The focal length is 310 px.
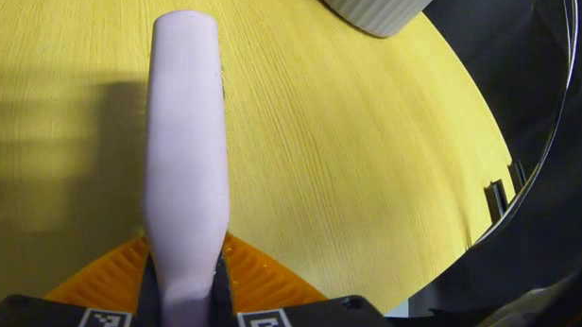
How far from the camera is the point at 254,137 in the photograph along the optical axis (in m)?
0.247

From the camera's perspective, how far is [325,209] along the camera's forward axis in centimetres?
26.0

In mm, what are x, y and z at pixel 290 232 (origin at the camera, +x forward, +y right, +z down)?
(237, 3, 62)

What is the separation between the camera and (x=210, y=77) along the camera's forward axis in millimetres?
113

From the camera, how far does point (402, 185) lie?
320mm

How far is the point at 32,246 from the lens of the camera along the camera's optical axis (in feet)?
0.448

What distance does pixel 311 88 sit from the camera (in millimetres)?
298

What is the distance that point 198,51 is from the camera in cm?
11.3

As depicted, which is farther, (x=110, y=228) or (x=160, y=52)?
(x=110, y=228)

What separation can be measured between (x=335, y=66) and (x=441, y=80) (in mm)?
250

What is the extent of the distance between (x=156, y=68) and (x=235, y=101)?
5.65 inches

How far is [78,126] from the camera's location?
175 millimetres

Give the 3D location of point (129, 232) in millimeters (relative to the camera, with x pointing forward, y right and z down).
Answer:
(174, -99, 56)

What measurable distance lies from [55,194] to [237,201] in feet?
0.427

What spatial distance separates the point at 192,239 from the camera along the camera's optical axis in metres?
0.100

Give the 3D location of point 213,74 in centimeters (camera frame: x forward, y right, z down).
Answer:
(11.5, -3.1, -4.1)

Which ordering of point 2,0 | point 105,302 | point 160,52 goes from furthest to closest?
point 2,0 > point 160,52 > point 105,302

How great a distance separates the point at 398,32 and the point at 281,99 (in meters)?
0.317

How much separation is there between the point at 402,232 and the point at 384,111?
6.08 inches

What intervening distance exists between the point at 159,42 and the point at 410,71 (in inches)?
15.70

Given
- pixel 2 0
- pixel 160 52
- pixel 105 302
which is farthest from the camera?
pixel 2 0

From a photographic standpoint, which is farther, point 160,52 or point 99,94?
point 99,94

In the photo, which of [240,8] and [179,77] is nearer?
[179,77]
